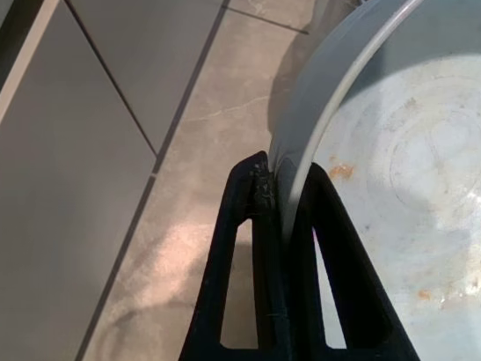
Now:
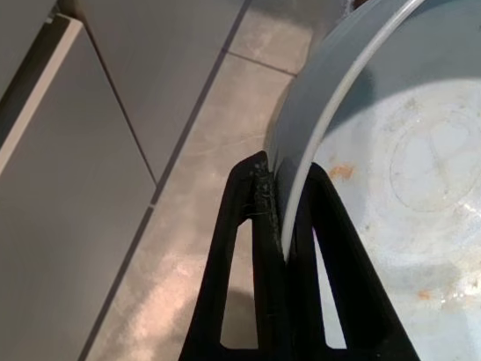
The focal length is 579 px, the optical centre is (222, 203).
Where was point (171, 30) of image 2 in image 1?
out of view
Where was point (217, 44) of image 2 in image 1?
[215, 2]
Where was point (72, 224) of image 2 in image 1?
[66, 208]
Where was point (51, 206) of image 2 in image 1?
[40, 193]
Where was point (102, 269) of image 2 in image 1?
[103, 248]
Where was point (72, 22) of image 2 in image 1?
out of view
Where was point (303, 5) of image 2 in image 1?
out of view
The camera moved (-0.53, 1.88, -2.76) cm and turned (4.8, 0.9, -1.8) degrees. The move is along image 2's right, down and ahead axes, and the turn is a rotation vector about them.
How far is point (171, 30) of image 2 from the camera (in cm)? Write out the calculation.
In image 1: out of view, so can't triangulate
Depth ≈ 50.7 cm
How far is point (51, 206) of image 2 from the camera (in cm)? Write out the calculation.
In image 1: (40, 193)
Lens distortion: small
Corrected for the turn = (40, 193) rotated by (-4.8, -0.9, 1.8) degrees = (29, 236)
Disparity in y = 236 - 206 = 30 px
Pixels from centre = 236 - 203 = 33 px
Depth = (focal length × move down - pixels from centre × move ahead) / disparity = (579 × 1.88 - 33 × (-2.76)) / 30 = (1088.52 - (-91.08)) / 30 = 1179.6 / 30 = 39.3 cm
